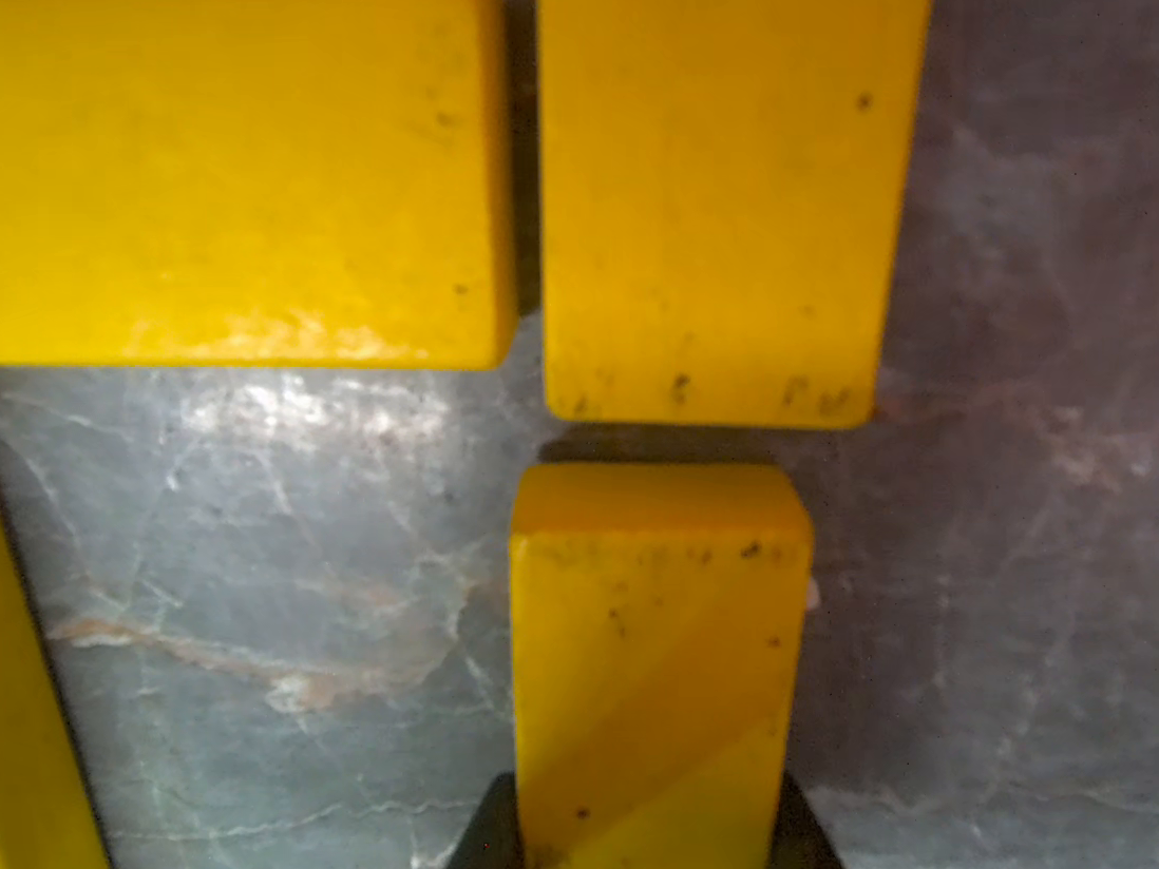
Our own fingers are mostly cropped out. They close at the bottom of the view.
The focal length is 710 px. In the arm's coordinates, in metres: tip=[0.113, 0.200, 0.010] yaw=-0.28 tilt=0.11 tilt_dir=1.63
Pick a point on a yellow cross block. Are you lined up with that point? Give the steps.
Yellow cross block: at (657, 555)
Where the gripper would land: (639, 822)
Offset right in the picture ≈ 0.002 m
Offset up in the picture ≈ 0.044 m
Picture right, in the arm's axes = (cos(yaw), sin(yaw)) = (cos(-0.28), sin(-0.28)) = (0.961, -0.276)
Picture up, in the arm's axes = (-sin(yaw), cos(yaw)) = (0.276, 0.961)
Move = offset right * picture right + offset up * picture up = 0.002 * (0.961, -0.276) + 0.044 * (0.276, 0.961) = (0.014, 0.042) m
Goal = tip + move = (0.113, 0.200) + (0.014, 0.042) = (0.127, 0.242) m
Distance to move = sqrt(0.014^2 + 0.042^2) = 0.044 m
Lined up (within 0.02 m)? 0.044 >= 0.02, so no
